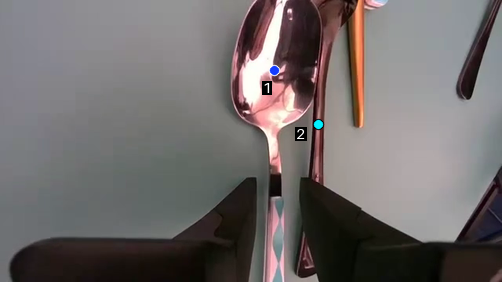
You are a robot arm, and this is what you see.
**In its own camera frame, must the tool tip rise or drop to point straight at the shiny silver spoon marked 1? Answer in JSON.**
{"value": "up"}

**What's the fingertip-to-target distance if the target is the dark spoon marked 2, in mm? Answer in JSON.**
{"value_mm": 32}

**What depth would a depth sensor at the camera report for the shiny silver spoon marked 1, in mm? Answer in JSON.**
{"value_mm": 92}

